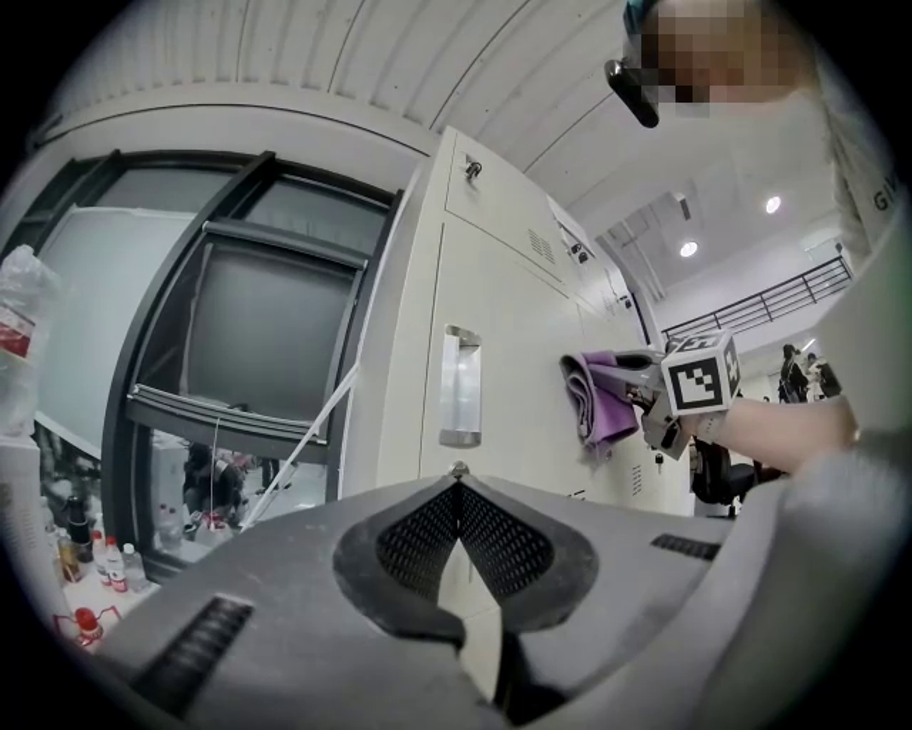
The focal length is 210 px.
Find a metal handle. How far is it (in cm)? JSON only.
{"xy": [460, 384], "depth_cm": 19.1}
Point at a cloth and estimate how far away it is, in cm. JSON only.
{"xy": [606, 399], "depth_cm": 27.2}
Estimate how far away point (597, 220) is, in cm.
134.9
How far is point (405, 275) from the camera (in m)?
0.194
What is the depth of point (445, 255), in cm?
22.7
